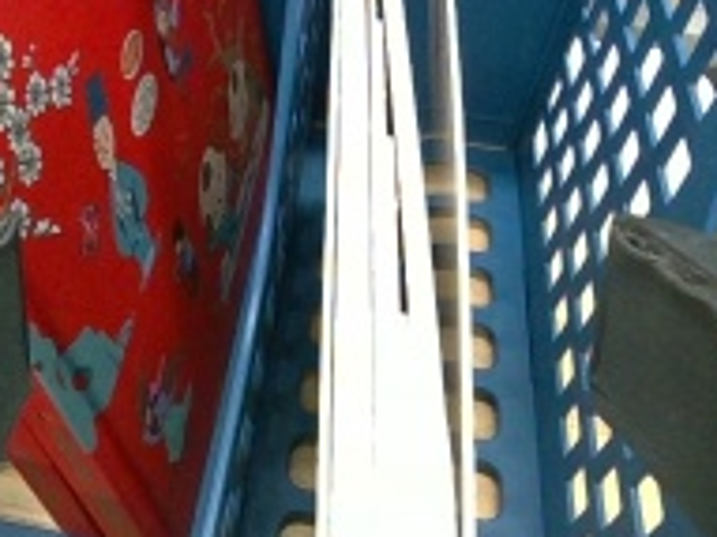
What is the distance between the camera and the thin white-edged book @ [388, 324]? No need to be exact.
11 cm
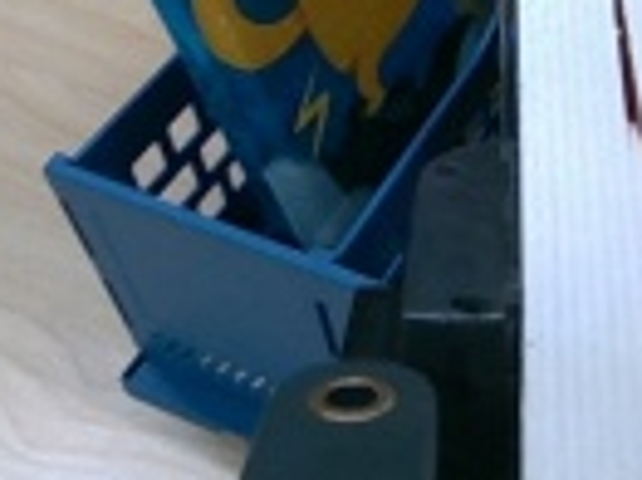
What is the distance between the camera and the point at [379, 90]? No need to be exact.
32 cm
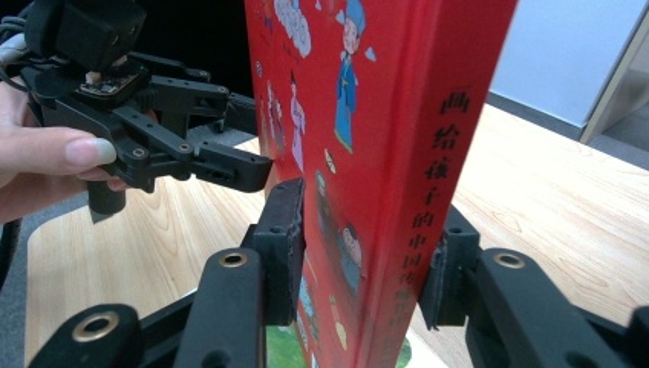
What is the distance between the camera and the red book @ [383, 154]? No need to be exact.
6 cm
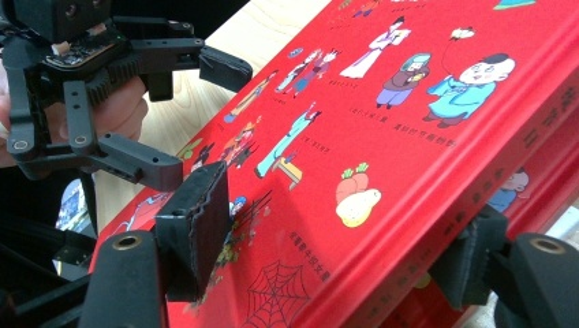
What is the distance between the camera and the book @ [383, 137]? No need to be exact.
8 cm
